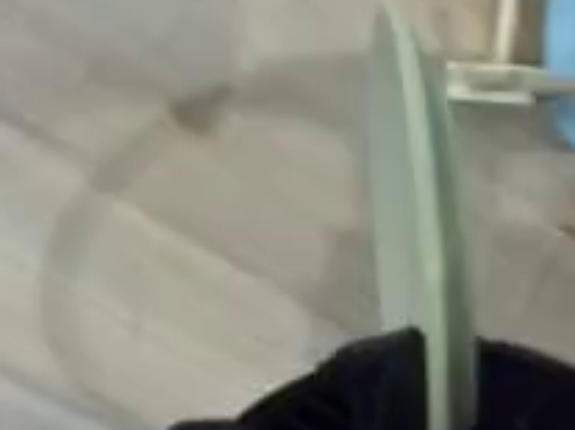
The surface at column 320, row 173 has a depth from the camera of 432 millimetres.
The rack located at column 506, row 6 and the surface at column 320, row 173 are 104 millimetres apart.
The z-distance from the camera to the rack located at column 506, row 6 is 419 millimetres.
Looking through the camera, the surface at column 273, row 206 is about 433 millimetres away.
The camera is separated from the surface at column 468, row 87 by 418 millimetres.
